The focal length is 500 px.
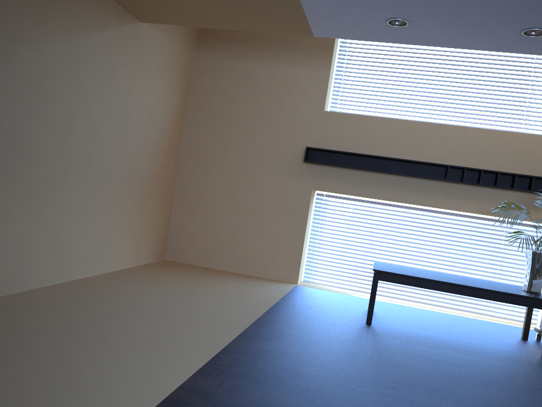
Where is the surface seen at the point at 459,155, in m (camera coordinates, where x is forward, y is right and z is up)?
(6.83, 2.56, 0.65)

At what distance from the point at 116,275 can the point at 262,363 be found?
117 inches

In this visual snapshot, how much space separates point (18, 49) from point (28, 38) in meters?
0.16

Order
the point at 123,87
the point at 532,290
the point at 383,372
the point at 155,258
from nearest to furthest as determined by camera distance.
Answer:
the point at 383,372 → the point at 532,290 → the point at 123,87 → the point at 155,258

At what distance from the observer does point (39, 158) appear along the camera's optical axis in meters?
4.65

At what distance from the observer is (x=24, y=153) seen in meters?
4.44

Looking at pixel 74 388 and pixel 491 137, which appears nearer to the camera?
pixel 74 388

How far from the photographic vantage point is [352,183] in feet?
23.4

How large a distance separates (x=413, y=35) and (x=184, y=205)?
13.6 ft

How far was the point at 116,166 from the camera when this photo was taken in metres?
5.95

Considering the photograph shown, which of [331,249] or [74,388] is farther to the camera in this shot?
[331,249]

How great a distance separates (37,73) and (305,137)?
3808 millimetres

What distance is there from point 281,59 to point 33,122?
154 inches

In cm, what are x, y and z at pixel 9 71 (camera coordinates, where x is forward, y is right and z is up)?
(415, -214, 107)

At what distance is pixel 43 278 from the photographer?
4.92 meters

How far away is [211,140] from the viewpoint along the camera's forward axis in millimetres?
7604

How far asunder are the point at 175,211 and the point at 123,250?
146 centimetres

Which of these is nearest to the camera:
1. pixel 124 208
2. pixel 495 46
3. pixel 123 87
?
pixel 495 46

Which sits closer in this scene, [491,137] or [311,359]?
[311,359]

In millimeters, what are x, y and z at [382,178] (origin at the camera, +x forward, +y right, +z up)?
(7048, 1560, 348)

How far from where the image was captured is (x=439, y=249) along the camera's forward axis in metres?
7.21

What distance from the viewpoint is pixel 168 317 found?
4.49 m

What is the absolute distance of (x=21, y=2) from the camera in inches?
165
